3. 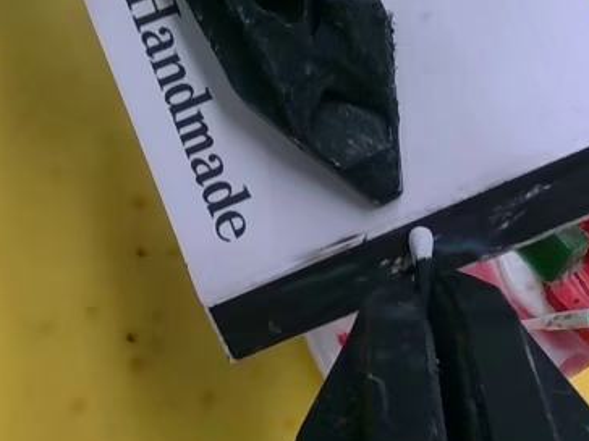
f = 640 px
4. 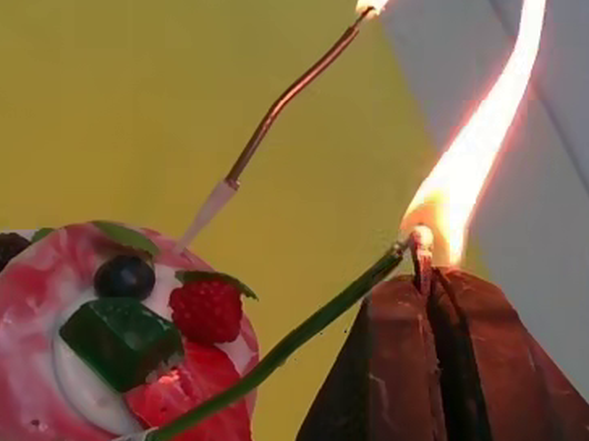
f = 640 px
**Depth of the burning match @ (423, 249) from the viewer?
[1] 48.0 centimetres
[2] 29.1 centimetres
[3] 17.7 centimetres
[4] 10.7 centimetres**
4

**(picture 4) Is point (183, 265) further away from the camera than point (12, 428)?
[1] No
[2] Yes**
2

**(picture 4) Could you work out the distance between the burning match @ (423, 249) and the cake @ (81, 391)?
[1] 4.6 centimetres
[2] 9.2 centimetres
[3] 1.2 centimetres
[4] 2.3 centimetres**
2

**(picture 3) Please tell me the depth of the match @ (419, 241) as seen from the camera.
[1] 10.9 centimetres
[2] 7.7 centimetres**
1

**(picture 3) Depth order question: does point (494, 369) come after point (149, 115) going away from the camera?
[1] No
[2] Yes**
1

